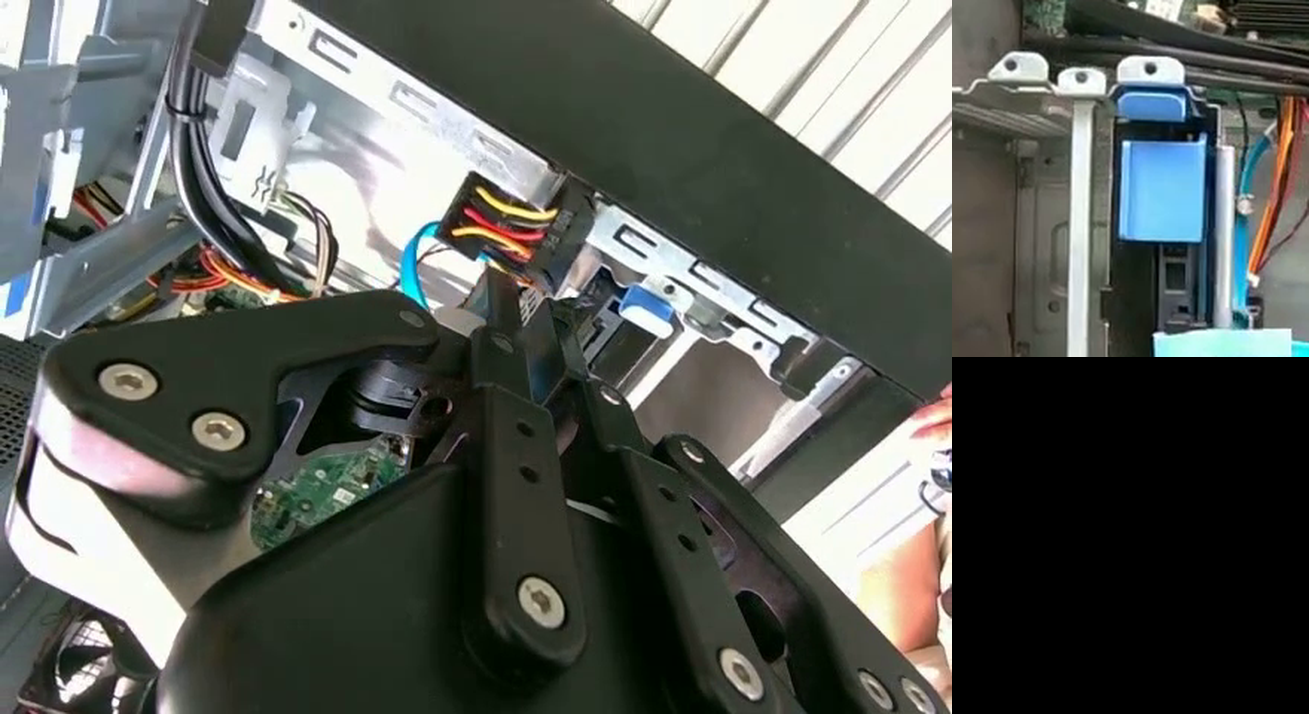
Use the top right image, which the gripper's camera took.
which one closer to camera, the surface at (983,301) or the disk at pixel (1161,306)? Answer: disk at pixel (1161,306)
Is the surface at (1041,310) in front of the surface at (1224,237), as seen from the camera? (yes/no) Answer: no
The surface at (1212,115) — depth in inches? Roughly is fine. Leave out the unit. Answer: 8
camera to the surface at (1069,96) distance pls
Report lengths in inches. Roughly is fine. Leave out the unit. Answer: 8
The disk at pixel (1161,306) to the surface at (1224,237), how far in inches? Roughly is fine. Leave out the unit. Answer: 1
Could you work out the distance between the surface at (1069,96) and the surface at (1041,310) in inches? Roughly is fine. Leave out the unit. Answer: 7
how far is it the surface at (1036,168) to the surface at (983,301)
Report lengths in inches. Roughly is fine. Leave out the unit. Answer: 3
